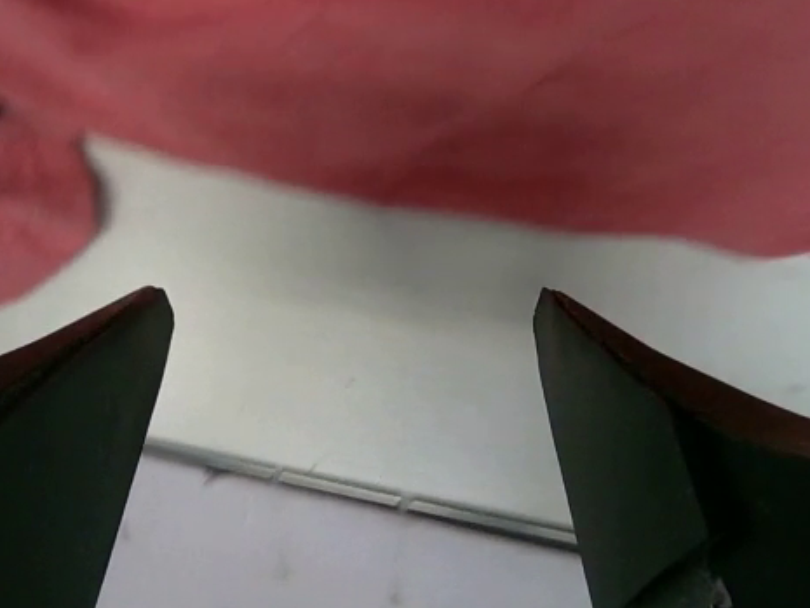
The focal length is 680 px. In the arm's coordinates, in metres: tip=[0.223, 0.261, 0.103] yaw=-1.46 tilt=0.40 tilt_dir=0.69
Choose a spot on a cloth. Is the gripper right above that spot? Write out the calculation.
Cloth: at (567, 16)
Where the gripper would land: (421, 146)
Offset right in the image: about 0.039 m
Offset up in the image: about 0.044 m
Image right, in the arm's axes = (cos(yaw), sin(yaw)) = (cos(-1.46), sin(-1.46)) = (0.111, -0.994)
Image up, in the arm's axes = (-sin(yaw), cos(yaw)) = (0.994, 0.111)
Move = offset right * image right + offset up * image up = 0.039 * (0.111, -0.994) + 0.044 * (0.994, 0.111) = (0.048, -0.034) m
New position = tip + move = (0.223, 0.261) + (0.048, -0.034) = (0.271, 0.227) m
Length of the move = sqrt(0.048^2 + (-0.034)^2) = 0.059 m
Lined up (within 0.02 m)? 0.059 >= 0.02, so no
